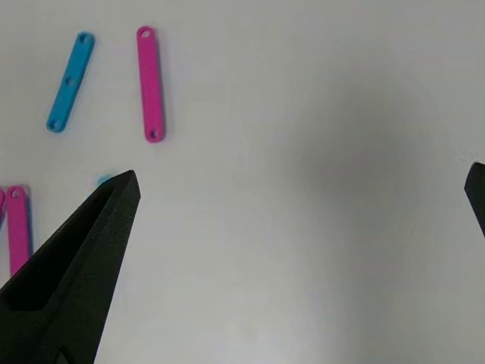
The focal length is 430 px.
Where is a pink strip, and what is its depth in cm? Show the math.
Position in the image: (146, 36)
Opposite edges: (145, 26), (156, 142)
Apparent size = sqrt((156 - 145)**2 + (142 - 26)**2) = 117 px
Real size ~ 13.0 cm
Depth = focal length * real size / apparent size = 430 * 13.0 / 117 = 47.8 cm
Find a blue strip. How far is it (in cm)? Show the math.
Position in the image: (85, 40)
Opposite edges: (53, 131), (88, 33)
Apparent size = sqrt((88 - 53)**2 + (131 - 33)**2) = 104 px
Real size ~ 11.7 cm
Depth = focal length * real size / apparent size = 430 * 11.7 / 104 = 48.4 cm
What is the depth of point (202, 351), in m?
0.426
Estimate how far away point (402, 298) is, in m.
0.418
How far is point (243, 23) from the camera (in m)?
0.468
